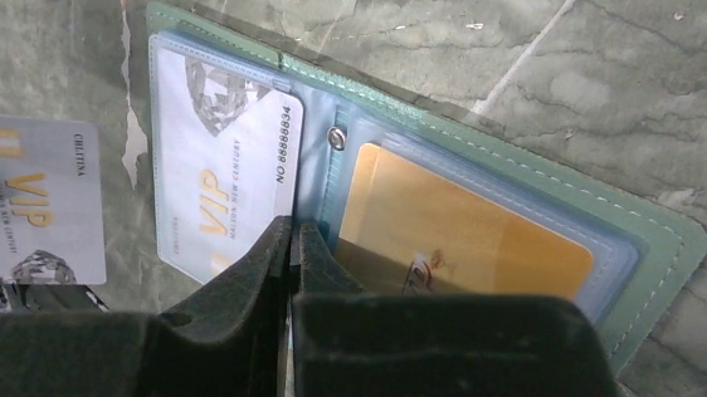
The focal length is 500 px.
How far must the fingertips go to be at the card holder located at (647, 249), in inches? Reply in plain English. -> Measured from the fingertips, the card holder located at (647, 249) is 3 in away.
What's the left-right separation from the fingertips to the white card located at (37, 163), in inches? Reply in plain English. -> The left-right offset of the white card located at (37, 163) with respect to the end effector is 3 in to the left.
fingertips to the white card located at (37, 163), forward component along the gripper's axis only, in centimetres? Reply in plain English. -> The approach depth from the fingertips to the white card located at (37, 163) is about 2 cm.
